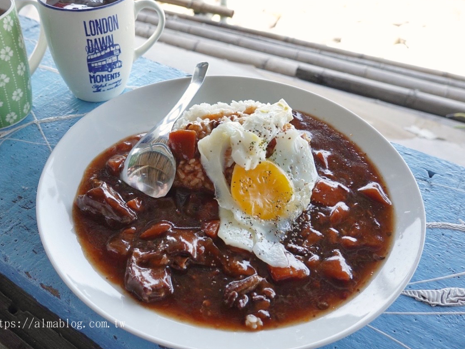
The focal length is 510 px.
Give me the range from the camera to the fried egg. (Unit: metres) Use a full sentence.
The distance from the camera to the fried egg is 0.333 m.
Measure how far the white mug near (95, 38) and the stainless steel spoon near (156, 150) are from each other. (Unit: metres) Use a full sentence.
distance from the white mug near (95, 38) to the stainless steel spoon near (156, 150) is roughly 0.108 m
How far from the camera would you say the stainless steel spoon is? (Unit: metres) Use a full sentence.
Along the camera's viewing axis, the stainless steel spoon is 0.354 m out.
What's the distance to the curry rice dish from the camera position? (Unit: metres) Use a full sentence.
The curry rice dish appears at a camera distance of 0.325 m.
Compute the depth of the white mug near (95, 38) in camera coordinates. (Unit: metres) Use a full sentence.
The picture puts the white mug near (95, 38) at a depth of 0.395 m.
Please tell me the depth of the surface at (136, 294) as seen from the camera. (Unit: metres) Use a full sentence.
The range from the camera to the surface at (136, 294) is 0.286 m.
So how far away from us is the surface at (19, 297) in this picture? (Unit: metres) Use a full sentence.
The surface at (19, 297) appears at a camera distance of 0.340 m.
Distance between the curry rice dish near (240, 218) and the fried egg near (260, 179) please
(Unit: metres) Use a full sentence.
The distance from the curry rice dish near (240, 218) to the fried egg near (260, 179) is 0.029 m.
